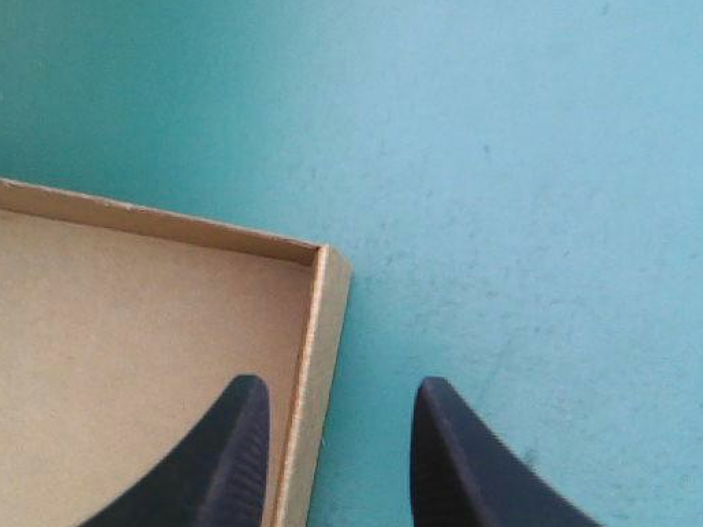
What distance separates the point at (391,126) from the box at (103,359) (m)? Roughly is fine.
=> Approximately 0.18 metres
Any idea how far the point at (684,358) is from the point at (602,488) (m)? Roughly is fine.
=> Approximately 0.07 metres
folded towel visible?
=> No
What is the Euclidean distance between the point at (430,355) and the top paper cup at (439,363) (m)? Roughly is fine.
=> Can't see any top paper cup
